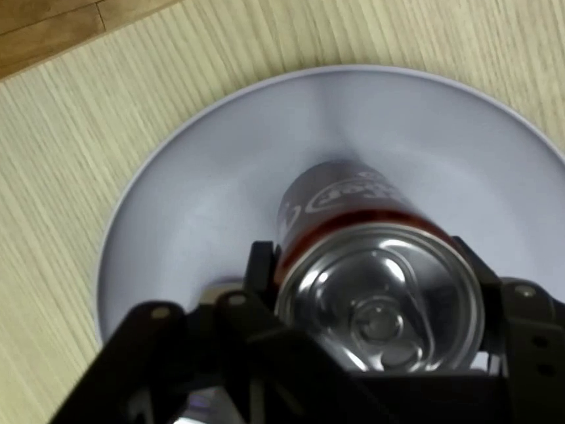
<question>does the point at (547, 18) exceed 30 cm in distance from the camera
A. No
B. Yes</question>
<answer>A.</answer>
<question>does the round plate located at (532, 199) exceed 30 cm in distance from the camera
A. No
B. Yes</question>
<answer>A.</answer>
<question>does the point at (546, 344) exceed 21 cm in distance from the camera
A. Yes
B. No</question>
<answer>B.</answer>
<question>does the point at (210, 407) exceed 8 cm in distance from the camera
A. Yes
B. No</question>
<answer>A.</answer>
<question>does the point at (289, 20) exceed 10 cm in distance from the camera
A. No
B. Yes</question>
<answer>B.</answer>
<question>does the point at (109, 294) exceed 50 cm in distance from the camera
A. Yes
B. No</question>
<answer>B.</answer>
